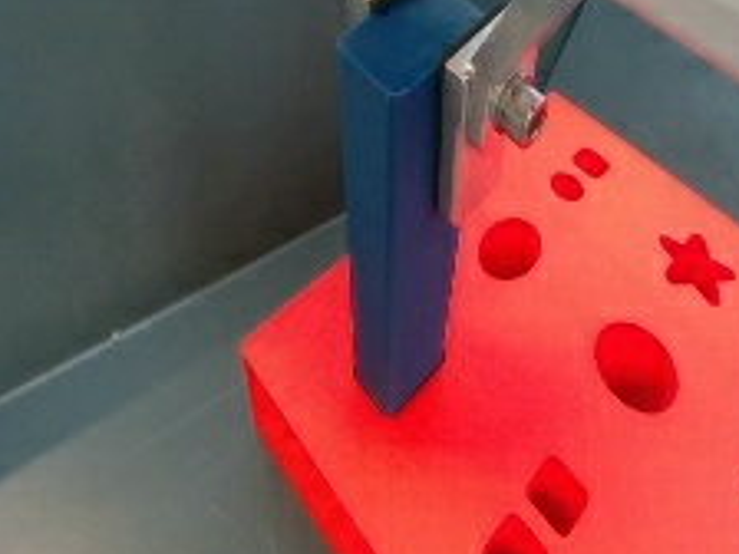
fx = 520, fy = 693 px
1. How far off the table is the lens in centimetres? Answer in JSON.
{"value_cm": 22.5}
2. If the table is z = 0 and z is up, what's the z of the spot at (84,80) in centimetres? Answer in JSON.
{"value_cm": 9.1}
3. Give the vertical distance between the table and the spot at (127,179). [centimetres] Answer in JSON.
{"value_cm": 5.5}
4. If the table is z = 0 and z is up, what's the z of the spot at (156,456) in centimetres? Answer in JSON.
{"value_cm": 0.0}
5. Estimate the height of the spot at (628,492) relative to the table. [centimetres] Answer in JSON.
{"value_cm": 5.0}
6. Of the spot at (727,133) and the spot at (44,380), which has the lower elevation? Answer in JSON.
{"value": "spot at (44,380)"}
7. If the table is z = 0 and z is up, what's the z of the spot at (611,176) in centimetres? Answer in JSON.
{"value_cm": 4.9}
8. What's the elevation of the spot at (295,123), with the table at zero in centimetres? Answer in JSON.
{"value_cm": 4.9}
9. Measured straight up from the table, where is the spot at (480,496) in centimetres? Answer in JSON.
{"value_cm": 4.9}
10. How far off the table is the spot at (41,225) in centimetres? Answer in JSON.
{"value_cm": 5.2}
